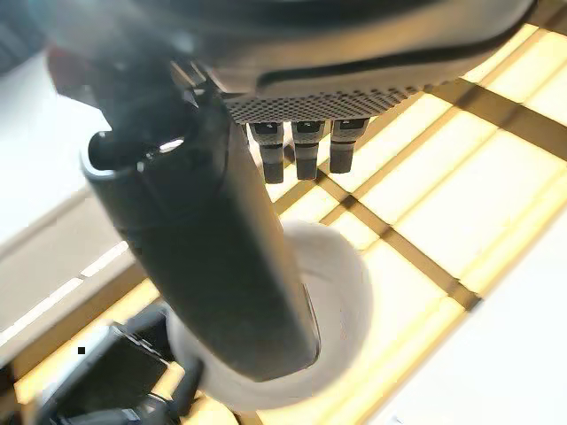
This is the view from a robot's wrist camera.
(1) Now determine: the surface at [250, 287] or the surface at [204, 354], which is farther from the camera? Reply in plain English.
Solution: Between the surface at [250, 287] and the surface at [204, 354], the greater distance from the camera belongs to the surface at [204, 354].
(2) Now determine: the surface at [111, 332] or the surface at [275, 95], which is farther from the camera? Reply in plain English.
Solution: Between the surface at [111, 332] and the surface at [275, 95], the greater distance from the camera belongs to the surface at [111, 332].
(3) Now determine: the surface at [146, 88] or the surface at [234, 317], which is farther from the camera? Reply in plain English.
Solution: Between the surface at [146, 88] and the surface at [234, 317], the greater distance from the camera belongs to the surface at [234, 317].
